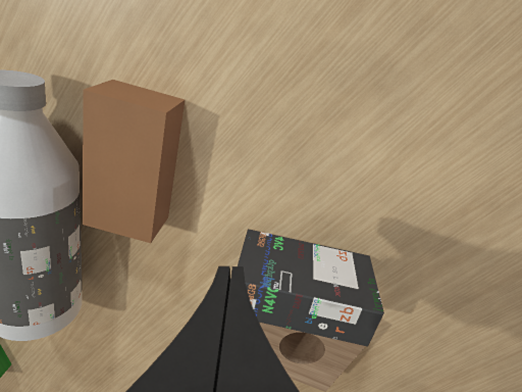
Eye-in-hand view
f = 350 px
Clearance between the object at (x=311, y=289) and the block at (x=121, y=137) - 5.8 cm
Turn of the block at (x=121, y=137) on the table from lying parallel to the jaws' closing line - 78 degrees
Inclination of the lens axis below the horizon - 62 degrees
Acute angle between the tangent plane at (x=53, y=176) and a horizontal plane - 73 degrees
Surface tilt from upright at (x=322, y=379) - 90 degrees
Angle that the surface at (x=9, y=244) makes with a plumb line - 70 degrees
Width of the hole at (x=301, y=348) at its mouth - 3.4 cm
